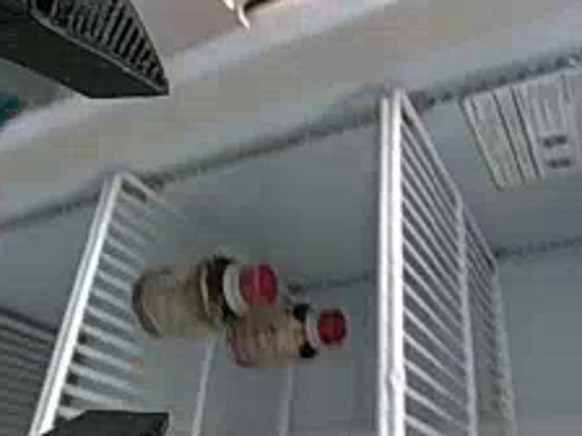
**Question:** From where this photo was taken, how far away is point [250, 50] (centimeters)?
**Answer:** The depth is 44.0 cm.

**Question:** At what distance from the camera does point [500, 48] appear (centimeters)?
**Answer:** Looks like 39.5 cm.

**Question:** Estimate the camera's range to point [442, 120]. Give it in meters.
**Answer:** Approximately 0.466 m.

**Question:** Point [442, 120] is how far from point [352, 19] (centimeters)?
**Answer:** Looks like 12.2 cm.

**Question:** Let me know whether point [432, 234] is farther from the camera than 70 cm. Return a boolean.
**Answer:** False

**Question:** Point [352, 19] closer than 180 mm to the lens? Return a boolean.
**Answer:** False

